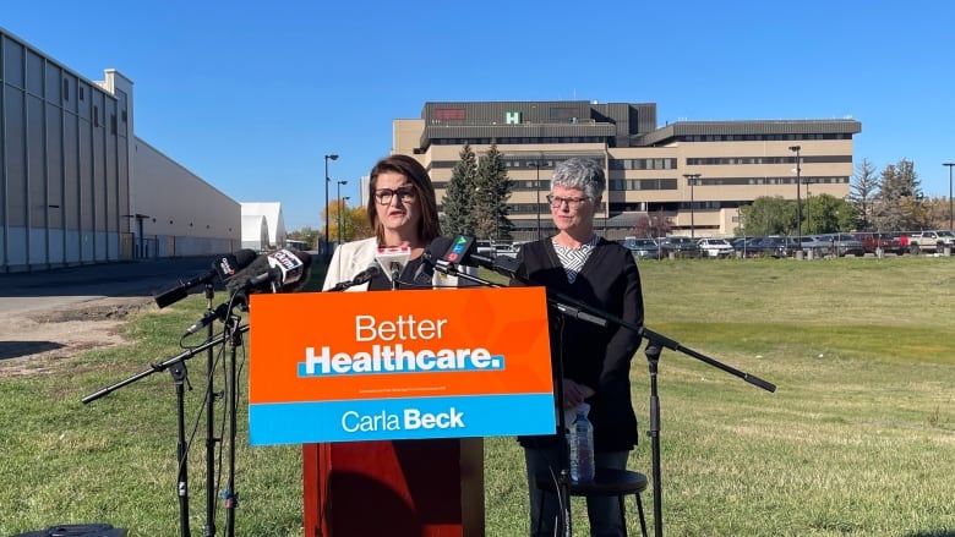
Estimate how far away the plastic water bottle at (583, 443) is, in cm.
360.4
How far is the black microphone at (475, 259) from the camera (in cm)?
283.6
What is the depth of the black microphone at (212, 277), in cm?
307.2
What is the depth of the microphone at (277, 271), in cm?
302.0
